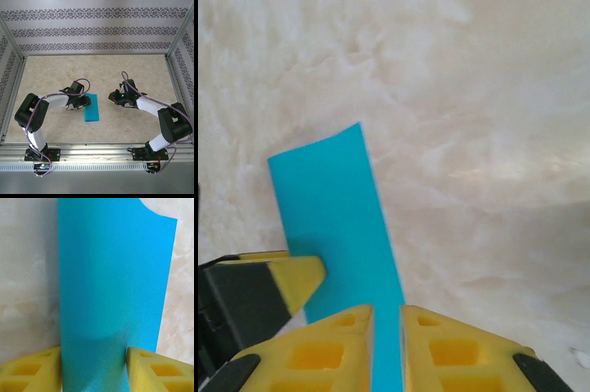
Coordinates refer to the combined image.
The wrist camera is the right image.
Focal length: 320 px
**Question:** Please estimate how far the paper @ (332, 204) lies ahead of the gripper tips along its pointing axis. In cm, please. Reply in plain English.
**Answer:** The approach depth from the fingertips to the paper @ (332, 204) is about 12.5 centimetres.

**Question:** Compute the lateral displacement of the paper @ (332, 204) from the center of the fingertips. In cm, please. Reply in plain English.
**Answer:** Measured left/right from the fingertips, the paper @ (332, 204) sits 3.6 centimetres left.

